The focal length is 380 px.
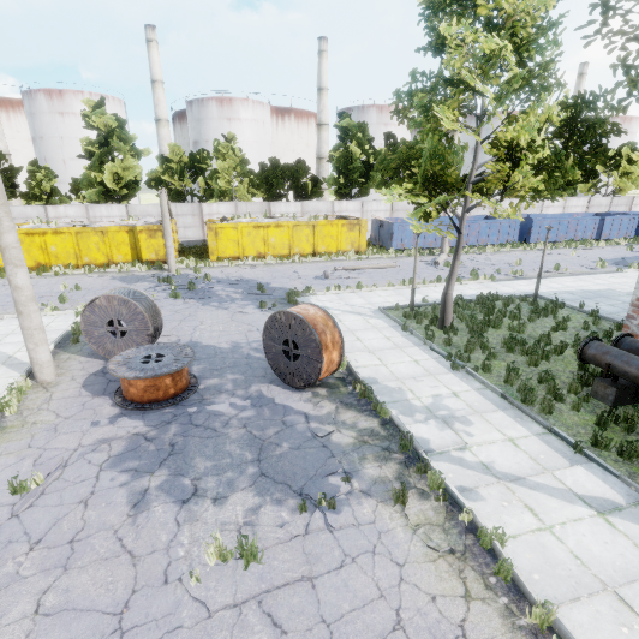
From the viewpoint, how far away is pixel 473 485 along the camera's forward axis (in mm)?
6706

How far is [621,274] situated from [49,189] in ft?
157

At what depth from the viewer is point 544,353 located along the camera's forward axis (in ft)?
37.8

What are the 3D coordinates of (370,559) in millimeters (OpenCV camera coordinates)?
(717, 3384, 5348)

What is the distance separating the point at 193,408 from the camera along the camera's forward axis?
29.6 ft

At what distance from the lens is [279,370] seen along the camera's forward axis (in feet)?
33.4

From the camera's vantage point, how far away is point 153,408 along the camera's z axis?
897cm

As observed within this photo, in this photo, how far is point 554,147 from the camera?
36.1 feet

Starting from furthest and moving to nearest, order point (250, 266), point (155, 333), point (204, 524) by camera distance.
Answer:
point (250, 266) > point (155, 333) > point (204, 524)

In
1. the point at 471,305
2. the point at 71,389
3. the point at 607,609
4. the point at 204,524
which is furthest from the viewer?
the point at 471,305

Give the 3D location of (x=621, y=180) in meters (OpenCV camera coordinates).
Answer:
(35.84, -16.42, 46.69)

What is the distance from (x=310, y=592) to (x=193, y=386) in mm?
6265

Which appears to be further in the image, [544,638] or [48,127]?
[48,127]

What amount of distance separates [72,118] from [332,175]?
128ft

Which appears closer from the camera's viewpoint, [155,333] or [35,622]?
[35,622]

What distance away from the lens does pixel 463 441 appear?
7.78 metres

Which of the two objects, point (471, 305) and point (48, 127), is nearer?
point (471, 305)

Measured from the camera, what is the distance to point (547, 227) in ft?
52.9

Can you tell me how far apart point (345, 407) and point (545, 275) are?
1907 centimetres

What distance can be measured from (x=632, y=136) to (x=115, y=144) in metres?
92.5

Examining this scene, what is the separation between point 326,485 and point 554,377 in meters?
7.00

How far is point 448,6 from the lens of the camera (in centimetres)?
1114

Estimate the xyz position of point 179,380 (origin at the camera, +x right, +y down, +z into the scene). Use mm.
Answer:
(-3493, 1519, 9486)
